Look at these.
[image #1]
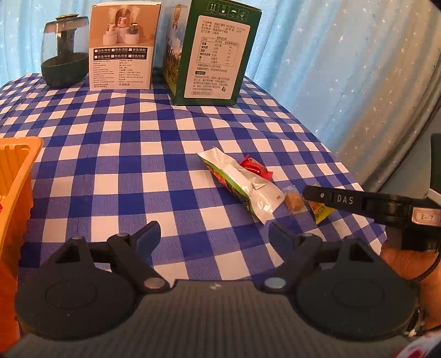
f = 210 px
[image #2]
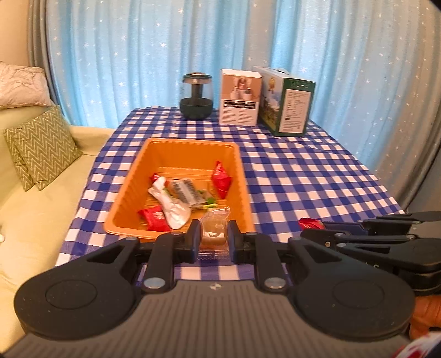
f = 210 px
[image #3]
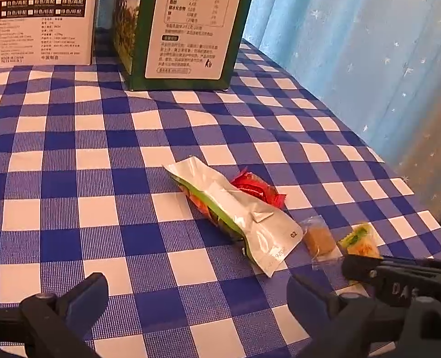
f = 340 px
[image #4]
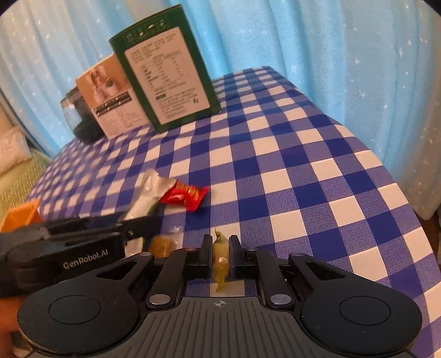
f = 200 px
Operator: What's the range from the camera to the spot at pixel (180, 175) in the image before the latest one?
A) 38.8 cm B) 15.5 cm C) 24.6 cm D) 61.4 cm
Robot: C) 24.6 cm
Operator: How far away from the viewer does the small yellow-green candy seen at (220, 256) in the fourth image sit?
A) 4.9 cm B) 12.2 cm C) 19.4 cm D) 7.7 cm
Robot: B) 12.2 cm
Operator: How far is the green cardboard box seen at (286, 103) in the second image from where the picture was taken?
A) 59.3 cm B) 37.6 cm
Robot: A) 59.3 cm
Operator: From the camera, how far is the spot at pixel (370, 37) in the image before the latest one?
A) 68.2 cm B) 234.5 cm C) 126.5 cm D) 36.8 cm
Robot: A) 68.2 cm
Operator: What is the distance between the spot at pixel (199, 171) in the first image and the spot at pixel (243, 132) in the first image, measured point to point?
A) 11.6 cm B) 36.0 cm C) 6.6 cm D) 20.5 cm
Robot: A) 11.6 cm
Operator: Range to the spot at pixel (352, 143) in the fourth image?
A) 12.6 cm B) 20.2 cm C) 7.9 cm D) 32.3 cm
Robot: B) 20.2 cm
